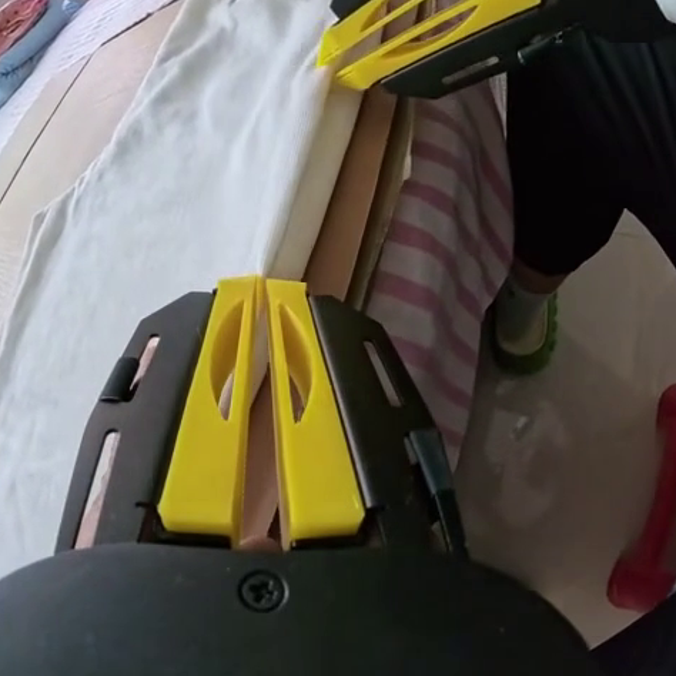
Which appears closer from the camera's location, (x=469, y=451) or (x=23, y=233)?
(x=23, y=233)

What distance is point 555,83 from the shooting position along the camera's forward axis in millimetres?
422

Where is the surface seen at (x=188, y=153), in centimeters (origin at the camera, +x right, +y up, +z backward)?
(-15.9, 20.3, -38.9)

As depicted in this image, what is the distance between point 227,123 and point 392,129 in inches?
7.21

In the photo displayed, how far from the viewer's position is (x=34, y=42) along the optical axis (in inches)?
56.37

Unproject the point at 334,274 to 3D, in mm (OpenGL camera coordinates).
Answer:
(-2, 45, -288)

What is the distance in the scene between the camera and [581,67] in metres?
0.378

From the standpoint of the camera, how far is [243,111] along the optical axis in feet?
1.211

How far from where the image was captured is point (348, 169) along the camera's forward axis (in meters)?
0.308

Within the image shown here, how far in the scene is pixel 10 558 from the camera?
0.309 metres

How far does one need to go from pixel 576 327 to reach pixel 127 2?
1.917 metres

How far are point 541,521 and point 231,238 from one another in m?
0.966

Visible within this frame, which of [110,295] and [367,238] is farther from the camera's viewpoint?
[110,295]

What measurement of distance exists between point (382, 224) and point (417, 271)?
43 mm

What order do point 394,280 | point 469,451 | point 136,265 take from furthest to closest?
point 469,451, point 136,265, point 394,280

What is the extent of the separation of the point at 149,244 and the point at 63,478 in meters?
0.253

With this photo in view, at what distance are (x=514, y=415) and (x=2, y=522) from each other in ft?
3.417

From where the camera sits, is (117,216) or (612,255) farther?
(612,255)

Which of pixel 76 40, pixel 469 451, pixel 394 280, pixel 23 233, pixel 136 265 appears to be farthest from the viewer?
pixel 76 40

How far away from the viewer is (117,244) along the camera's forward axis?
0.395 m

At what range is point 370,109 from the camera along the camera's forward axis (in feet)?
1.037

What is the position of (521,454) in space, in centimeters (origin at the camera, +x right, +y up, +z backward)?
(45.8, -29.0, -94.9)

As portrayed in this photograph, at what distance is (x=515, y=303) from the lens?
0.914 m
